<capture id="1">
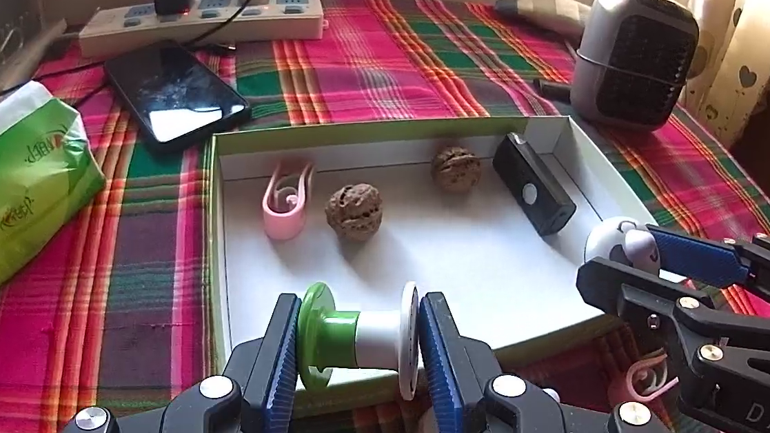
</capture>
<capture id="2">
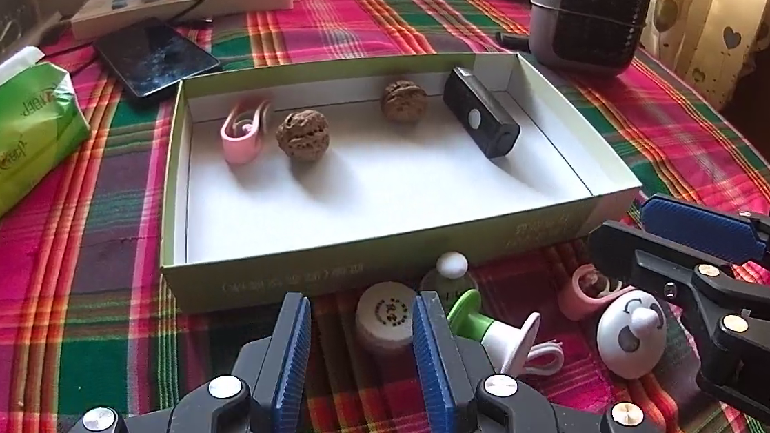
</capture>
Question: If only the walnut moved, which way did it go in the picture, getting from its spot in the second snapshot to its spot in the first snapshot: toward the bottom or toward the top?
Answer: toward the bottom

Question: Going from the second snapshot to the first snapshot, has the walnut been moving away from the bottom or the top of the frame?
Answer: the top

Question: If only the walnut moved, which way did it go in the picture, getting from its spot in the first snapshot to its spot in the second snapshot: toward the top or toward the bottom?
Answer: toward the top

